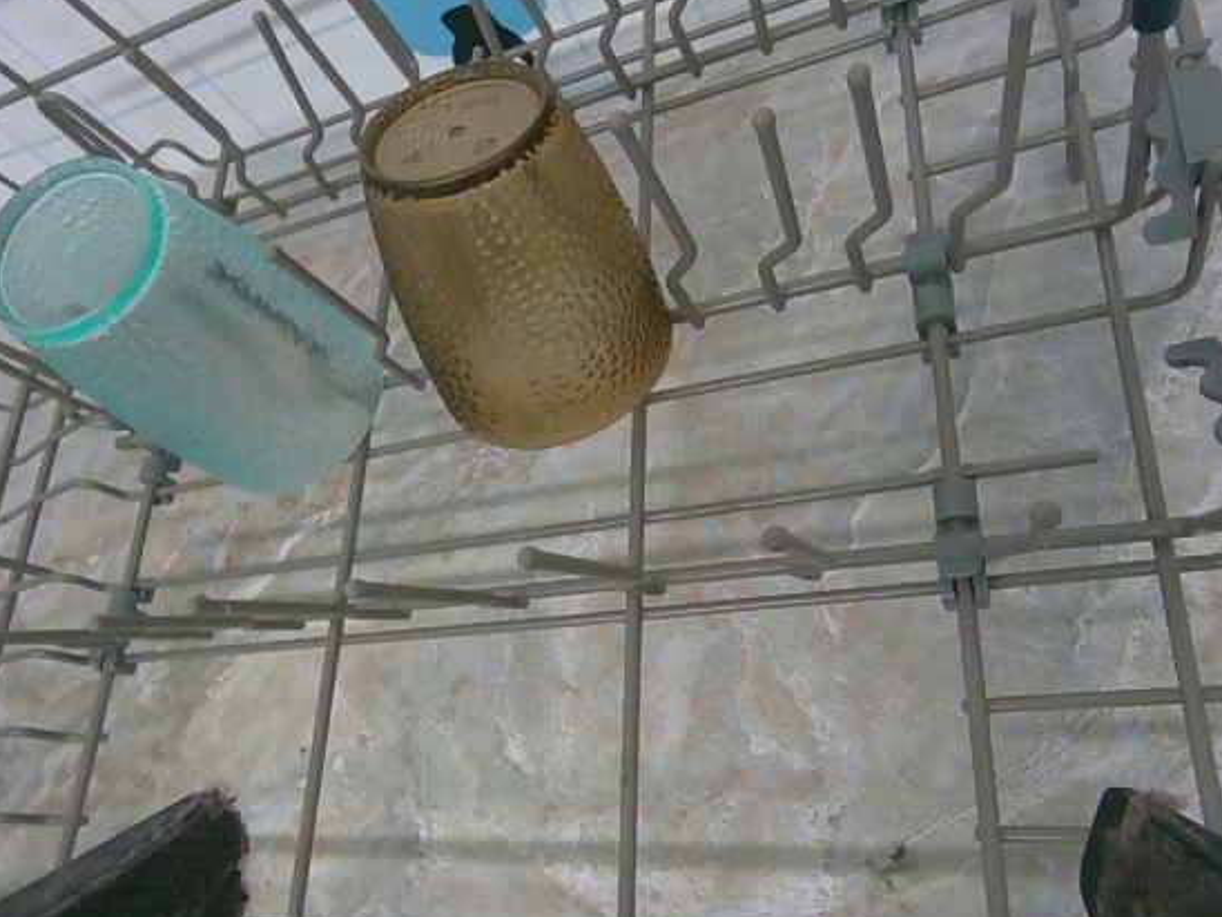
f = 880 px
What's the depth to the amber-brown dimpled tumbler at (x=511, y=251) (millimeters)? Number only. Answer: 203
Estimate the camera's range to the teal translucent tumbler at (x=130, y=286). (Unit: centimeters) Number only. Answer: 22
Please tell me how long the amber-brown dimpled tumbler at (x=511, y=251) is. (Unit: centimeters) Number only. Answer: 10
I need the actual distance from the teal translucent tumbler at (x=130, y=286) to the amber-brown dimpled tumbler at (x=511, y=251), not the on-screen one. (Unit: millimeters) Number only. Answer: 100
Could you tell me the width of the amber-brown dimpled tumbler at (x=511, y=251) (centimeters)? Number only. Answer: 6
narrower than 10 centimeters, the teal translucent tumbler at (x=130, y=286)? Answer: yes
